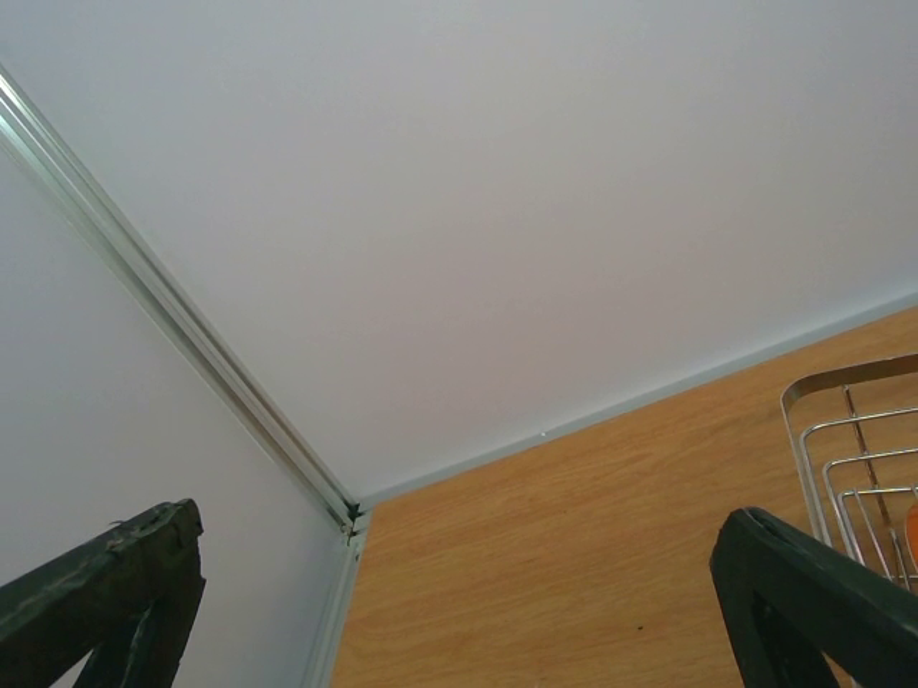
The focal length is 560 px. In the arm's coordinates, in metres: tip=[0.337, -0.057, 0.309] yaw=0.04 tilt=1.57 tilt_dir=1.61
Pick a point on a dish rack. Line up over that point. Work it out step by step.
Dish rack: at (868, 512)
Where the gripper would land: below the picture
Gap right in the picture ≈ 0.155 m
Gap up in the picture ≈ 0.215 m
Picture right, in the arm's axes = (cos(yaw), sin(yaw)) = (cos(0.04), sin(0.04)) = (0.999, 0.040)
Picture up, in the arm's axes = (-sin(yaw), cos(yaw)) = (-0.040, 0.999)
Move = gap right × picture right + gap up × picture up = 0.155 × (0.999, 0.040) + 0.215 × (-0.040, 0.999) = (0.146, 0.221) m
Goal = tip + move = (0.337, -0.057) + (0.146, 0.221) = (0.483, 0.164) m
Distance to move = √(0.146² + 0.221²) = 0.265 m
Lined up before the move (within 0.02 m)? 0.265 ≥ 0.02, so no
